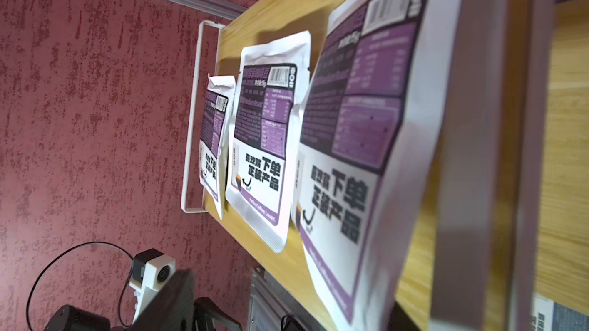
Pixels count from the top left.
To line the gripper up with the bag at (274,65), it should move 0.3 cm right and 3.8 cm up.
Measured along the approach axis, the fingertips are short of the bag at (274,65) by 12.4 cm.
